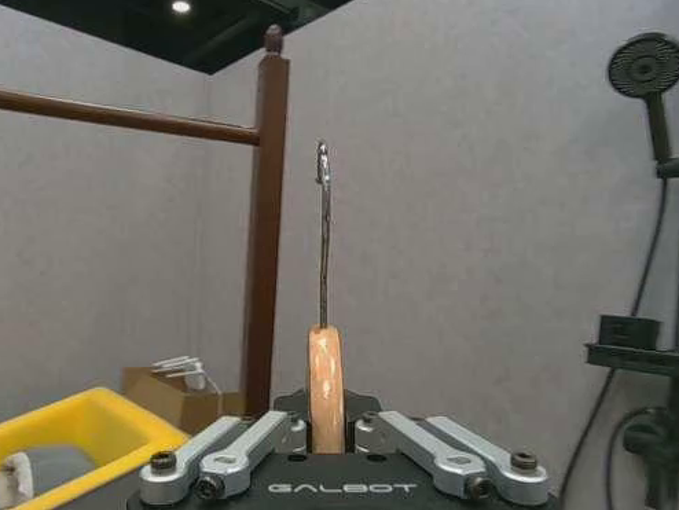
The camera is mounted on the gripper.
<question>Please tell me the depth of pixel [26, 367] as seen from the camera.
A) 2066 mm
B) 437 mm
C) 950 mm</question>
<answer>A) 2066 mm</answer>
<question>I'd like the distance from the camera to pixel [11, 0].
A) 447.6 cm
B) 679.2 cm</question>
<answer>A) 447.6 cm</answer>
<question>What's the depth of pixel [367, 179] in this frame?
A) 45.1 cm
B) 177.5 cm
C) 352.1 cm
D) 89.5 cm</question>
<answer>B) 177.5 cm</answer>
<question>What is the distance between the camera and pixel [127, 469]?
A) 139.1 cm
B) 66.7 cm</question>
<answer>A) 139.1 cm</answer>
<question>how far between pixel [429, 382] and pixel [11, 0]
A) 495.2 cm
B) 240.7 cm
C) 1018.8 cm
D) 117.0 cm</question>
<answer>A) 495.2 cm</answer>
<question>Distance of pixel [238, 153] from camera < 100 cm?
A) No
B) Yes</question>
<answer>A) No</answer>
